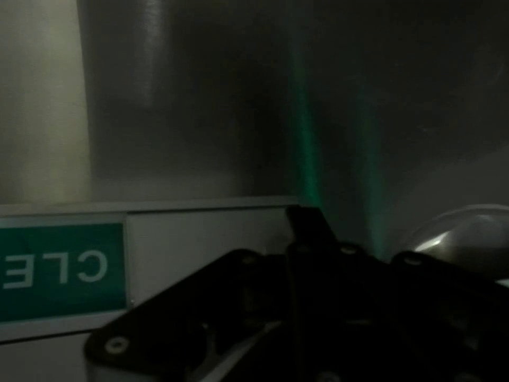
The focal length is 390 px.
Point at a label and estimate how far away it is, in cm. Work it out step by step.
Pixel: (10, 274)
Edges: (6, 227), (7, 322)
Span in the image = √((7 - 6)² + (322 - 227)²) = 95 px
True span ≈ 3.5 cm
Distance from the camera = focal length · true span / span in the image = 390 · 3.5 / 95 = 14.4 cm
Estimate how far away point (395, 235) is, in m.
0.197
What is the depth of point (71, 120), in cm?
18.2
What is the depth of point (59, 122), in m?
0.179
